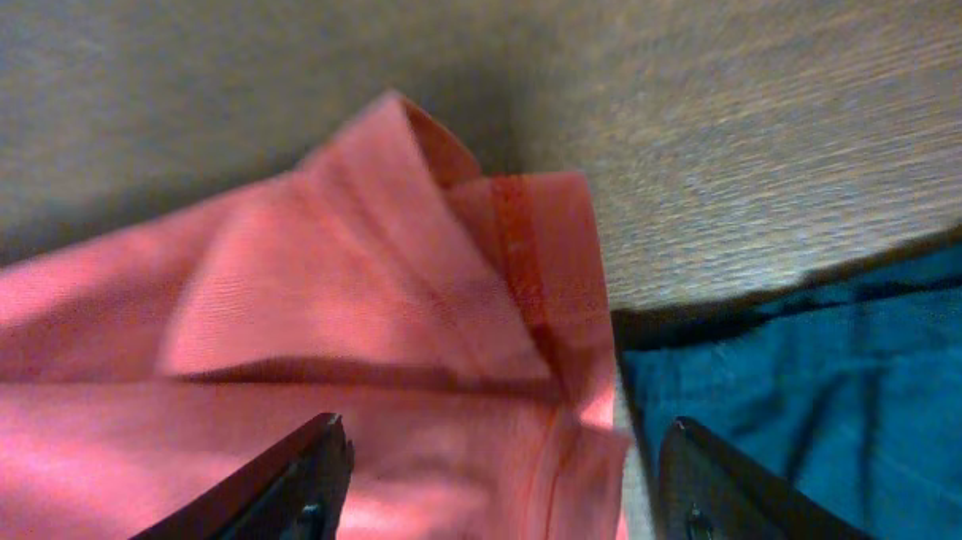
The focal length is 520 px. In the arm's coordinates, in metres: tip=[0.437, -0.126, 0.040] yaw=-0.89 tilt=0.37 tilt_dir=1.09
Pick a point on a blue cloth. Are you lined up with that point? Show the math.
Blue cloth: at (851, 380)
Where the gripper would land: (525, 378)
Offset right in the image ~ 0.076 m
Offset up in the image ~ 0.004 m
Image right, in the arm's axes = (cos(yaw), sin(yaw)) = (cos(-0.89), sin(-0.89)) = (0.629, -0.777)
Image up, in the arm's axes = (-sin(yaw), cos(yaw)) = (0.777, 0.629)
Move = offset right * image right + offset up * image up = 0.076 * (0.629, -0.777) + 0.004 * (0.777, 0.629) = (0.051, -0.057) m
Goal = tip + move = (0.437, -0.126) + (0.051, -0.057) = (0.488, -0.183) m
Distance to move = sqrt(0.051**2 + (-0.057)**2) = 0.076 m
Lined up (within 0.02 m)? 0.076 >= 0.02, so no
